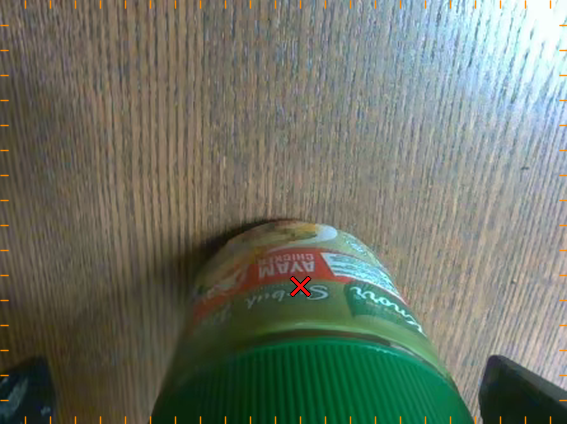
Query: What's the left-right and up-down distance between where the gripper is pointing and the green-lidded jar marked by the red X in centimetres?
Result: 0.6 right; 2.5 up
